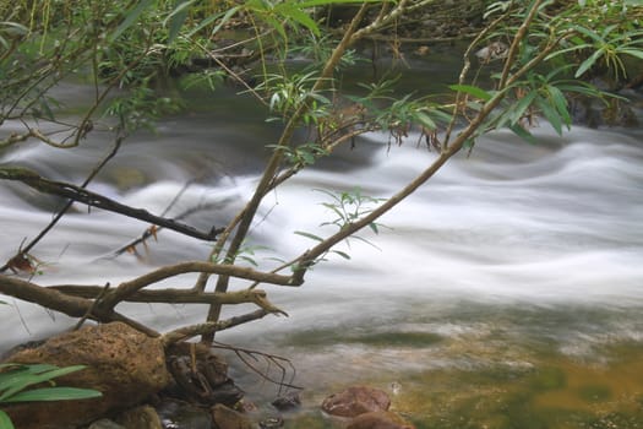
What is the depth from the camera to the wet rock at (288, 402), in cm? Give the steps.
Edges: (272, 405), (300, 397)
Real size across the line of sight ≈ 9.9 cm
Size in pixels = sqrt((300 - 272)^2 + (405 - 397)^2) = 29 px
Focal length ≈ 790 px
Distance = focal length * real size / size in pixels = 790 * 9.9 / 29 = 269.7 cm
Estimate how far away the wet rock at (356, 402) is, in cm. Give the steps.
Edges: (321, 408), (389, 395)
Real size across the line of sight ≈ 23.1 cm
Size in pixels = sqrt((389 - 321)^2 + (408 - 395)^2) = 69 px
Distance = focal length * real size / size in pixels = 790 * 23.1 / 69 = 264.5 cm
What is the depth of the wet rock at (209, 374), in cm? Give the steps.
Edges: (190, 342), (226, 405)
Real size across the line of sight ≈ 23.2 cm
Size in pixels = sqrt((226 - 190)^2 + (405 - 342)^2) = 73 px
Distance = focal length * real size / size in pixels = 790 * 23.2 / 73 = 251.1 cm
